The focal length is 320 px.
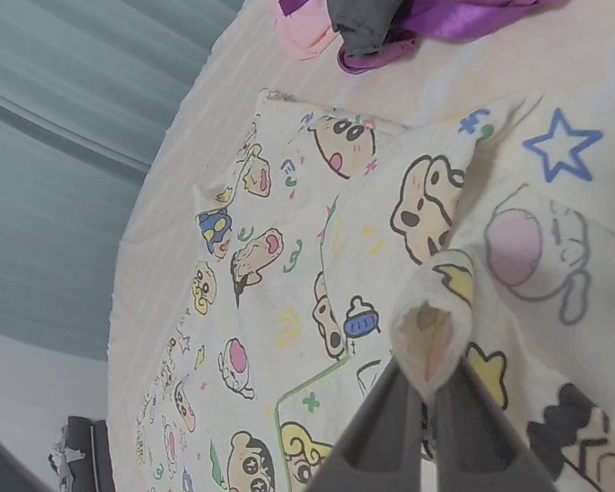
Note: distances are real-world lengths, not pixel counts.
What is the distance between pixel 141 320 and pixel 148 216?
0.32m

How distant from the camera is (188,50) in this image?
4.021 feet

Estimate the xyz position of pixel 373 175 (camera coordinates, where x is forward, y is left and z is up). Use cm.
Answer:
(13.6, -2.8, 3.0)

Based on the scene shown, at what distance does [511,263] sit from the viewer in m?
0.09

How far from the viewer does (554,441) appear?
0.06 m

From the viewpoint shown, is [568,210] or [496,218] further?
[496,218]

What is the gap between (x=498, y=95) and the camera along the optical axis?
4.20 inches

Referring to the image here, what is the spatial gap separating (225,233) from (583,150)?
269 mm

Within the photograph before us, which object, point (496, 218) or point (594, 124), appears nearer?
point (594, 124)

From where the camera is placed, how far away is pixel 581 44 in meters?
0.08

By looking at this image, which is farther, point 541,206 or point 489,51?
point 489,51

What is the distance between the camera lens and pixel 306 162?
181 mm

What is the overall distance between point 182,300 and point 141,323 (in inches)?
9.91

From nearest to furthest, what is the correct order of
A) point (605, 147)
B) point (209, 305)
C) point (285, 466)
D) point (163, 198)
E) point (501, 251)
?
point (605, 147) → point (501, 251) → point (285, 466) → point (209, 305) → point (163, 198)

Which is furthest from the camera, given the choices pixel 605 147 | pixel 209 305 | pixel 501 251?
pixel 209 305

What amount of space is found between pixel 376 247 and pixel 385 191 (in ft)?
0.07

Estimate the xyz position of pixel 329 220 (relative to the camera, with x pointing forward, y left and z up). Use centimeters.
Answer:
(16.0, -1.1, 1.2)

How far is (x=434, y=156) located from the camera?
104 millimetres

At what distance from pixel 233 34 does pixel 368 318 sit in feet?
2.83

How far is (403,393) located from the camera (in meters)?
0.07

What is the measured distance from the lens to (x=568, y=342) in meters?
0.07

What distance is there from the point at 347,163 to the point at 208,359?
0.20 m

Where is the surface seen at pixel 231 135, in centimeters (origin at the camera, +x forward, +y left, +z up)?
(39.4, 9.9, 13.0)
